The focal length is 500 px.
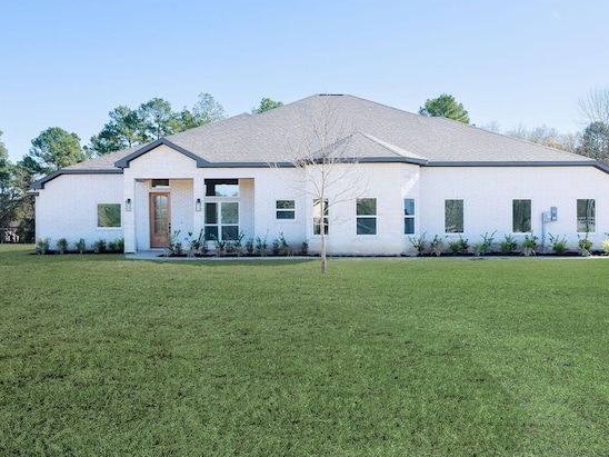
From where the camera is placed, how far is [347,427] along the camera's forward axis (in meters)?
3.76

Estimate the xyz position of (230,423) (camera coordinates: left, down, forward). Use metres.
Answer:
(0.57, 1.50, 3.89)

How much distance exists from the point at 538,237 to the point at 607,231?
2896mm

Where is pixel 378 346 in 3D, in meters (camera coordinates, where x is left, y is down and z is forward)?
(-0.88, 1.40, 5.97)

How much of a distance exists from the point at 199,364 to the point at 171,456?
78.6 inches

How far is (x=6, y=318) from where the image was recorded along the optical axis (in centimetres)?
775

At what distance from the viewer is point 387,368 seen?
5.11 metres

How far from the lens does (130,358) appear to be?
5646 mm

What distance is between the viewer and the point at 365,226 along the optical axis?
1860cm

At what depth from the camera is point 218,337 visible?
652 centimetres

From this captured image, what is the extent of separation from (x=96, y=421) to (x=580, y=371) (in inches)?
176

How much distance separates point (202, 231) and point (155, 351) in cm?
1421

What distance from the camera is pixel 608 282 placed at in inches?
442

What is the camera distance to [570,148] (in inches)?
1810

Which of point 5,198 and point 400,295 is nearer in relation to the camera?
point 400,295

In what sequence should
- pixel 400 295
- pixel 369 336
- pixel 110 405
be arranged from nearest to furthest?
pixel 110 405 → pixel 369 336 → pixel 400 295

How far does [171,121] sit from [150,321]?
4189 cm

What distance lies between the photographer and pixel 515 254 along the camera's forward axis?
764 inches

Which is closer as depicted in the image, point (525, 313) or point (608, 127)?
point (525, 313)

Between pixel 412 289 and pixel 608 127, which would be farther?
pixel 608 127

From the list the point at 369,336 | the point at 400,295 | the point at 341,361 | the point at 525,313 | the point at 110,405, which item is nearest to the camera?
the point at 110,405

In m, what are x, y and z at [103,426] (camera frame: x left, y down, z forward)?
(1.53, 1.52, 3.90)

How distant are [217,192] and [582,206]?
48.6 feet
